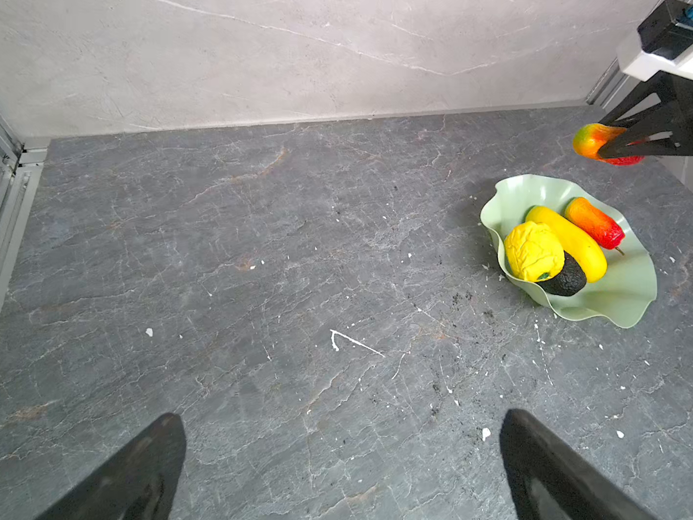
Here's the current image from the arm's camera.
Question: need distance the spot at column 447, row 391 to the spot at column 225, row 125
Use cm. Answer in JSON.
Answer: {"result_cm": 51.9}

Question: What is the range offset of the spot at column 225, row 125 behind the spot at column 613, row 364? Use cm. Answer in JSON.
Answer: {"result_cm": 14.9}

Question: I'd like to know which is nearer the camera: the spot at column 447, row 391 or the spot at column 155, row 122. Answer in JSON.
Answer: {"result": "spot at column 447, row 391"}

